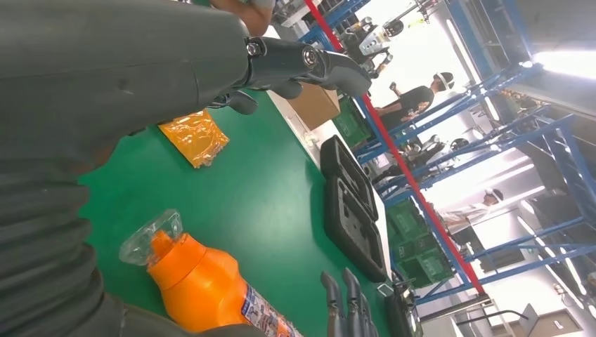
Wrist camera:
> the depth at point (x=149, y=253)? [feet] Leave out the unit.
1.0
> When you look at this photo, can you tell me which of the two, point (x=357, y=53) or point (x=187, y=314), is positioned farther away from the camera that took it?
point (x=357, y=53)
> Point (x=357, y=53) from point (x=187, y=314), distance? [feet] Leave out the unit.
14.3
